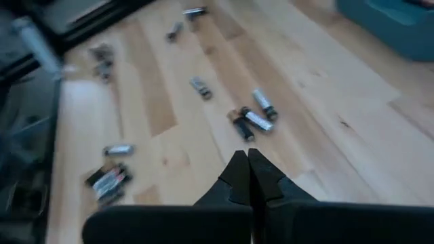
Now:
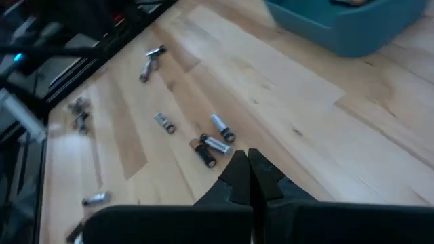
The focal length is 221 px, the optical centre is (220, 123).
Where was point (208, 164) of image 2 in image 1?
[247, 138]
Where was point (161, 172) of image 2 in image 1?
[192, 136]
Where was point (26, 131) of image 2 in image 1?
[40, 66]
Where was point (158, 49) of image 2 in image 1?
[198, 10]
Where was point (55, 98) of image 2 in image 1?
[76, 38]
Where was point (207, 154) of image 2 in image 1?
[247, 128]
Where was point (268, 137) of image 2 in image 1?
[312, 123]
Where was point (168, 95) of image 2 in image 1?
[204, 60]
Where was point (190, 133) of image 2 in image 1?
[228, 104]
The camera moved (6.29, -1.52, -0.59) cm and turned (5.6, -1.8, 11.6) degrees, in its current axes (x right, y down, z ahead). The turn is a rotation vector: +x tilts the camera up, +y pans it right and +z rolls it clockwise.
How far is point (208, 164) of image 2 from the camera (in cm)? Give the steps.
Match in image 1: (247, 138)
Lens distortion: small
Corrected for the turn = (247, 138) rotated by (-5.6, 1.8, -11.6) degrees = (259, 153)
Shift in x = 259 − 208 = 51 px
Pixels from centre = 259 − 220 = 39 px
Depth = (focal length × move right − pixels from centre × move ahead) / shift = (221 × 6.29 − 39 × (-0.59)) / 51 = (1390.09 − (-23.01)) / 51 = 1413.1 / 51 = 27.7 cm
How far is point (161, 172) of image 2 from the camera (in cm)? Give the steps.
Match in image 1: (192, 136)
Lens distortion: small
Corrected for the turn = (192, 136) rotated by (-5.6, 1.8, -11.6) degrees = (204, 162)
Shift in x = 204 − 161 = 43 px
Pixels from centre = 204 − 220 = -16 px
Depth = (focal length × move right − pixels from centre × move ahead) / shift = (221 × 6.29 − (-16) × (-0.59)) / 43 = (1390.09 − 9.44) / 43 = 1380.65 / 43 = 32.1 cm
